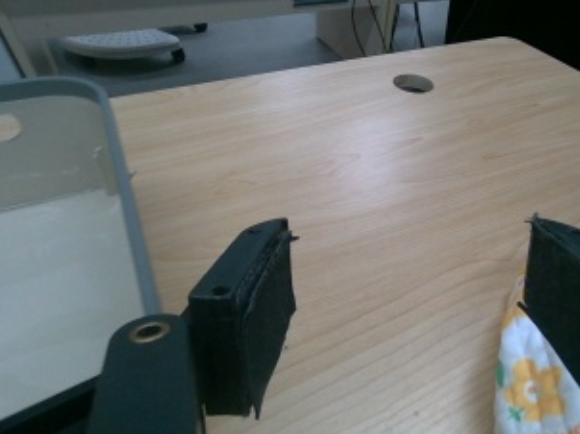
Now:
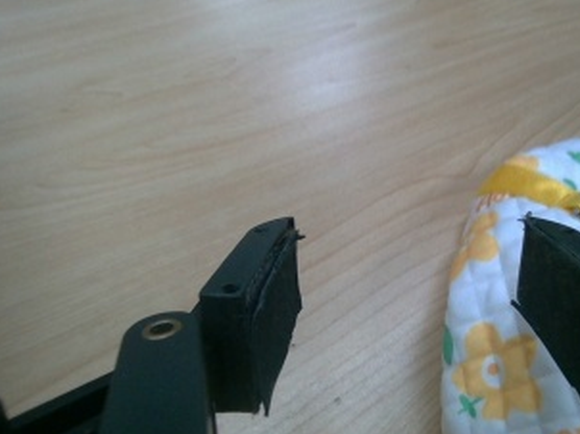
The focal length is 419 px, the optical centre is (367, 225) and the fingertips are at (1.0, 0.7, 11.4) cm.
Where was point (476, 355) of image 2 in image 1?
[520, 380]
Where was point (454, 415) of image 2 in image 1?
[504, 420]
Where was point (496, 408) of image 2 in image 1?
[534, 414]
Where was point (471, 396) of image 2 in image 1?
[516, 407]
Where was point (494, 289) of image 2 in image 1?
[532, 335]
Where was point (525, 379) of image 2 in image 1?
[554, 395]
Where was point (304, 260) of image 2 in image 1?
[388, 312]
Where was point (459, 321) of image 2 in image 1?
[509, 356]
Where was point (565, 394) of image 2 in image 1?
out of view
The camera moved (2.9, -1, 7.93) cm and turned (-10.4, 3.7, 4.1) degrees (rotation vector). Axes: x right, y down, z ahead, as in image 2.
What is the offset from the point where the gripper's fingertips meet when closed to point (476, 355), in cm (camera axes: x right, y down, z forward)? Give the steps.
Match in image 1: (520, 380)
Lens distortion: small
With the camera's turn undone = (520, 380) rotated by (10.4, -3.7, -4.1) degrees = (491, 286)
Disparity in y = 286 - 355 = -69 px
Pixels from centre = 286 - 225 = 61 px
Depth = (focal length * move down - pixels from centre * move ahead) / disparity = (419 * (-1) - 61 * 7.93) / (-69) = (-419 - 483.73) / (-69) = -902.73 / (-69) = 13.1 cm
Right of the camera = (x - centre x) * depth / focal length = (476 - 367) * 13.1 / 419 = 3.4 cm
Down from the camera = (y - centre y) * depth / focal length = (355 - 225) * 13.1 / 419 = 4.1 cm
From the fingertips = (right, down, depth) - fingertips = (3.4, 4.1, 13.1) - (1.0, 0.7, 11.4) = (2.4, 3.4, 1.7) cm
Between the fingers? no
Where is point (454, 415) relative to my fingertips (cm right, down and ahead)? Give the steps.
Match in image 1: (504, 420)
Lens distortion: small
With the camera's turn undone = (504, 420) rotated by (10.4, -3.7, -4.1) degrees = (477, 323)
Disparity in y = 323 - 415 = -92 px
Pixels from centre = 323 - 225 = 98 px
Depth = (focal length * move down - pixels from centre * move ahead) / disparity = (419 * (-1) - 98 * 7.93) / (-92) = (-419 - 777.14) / (-92) = -1196.14 / (-92) = 13.0 cm
Right of the camera = (x - centre x) * depth / focal length = (454 - 367) * 13.0 / 419 = 2.7 cm
Down from the camera = (y - centre y) * depth / focal length = (415 - 225) * 13.0 / 419 = 5.9 cm
From the fingertips = (right, down, depth) - fingertips = (2.7, 5.9, 13.0) - (1.0, 0.7, 11.4) = (1.7, 5.2, 1.6) cm
Between the fingers? no
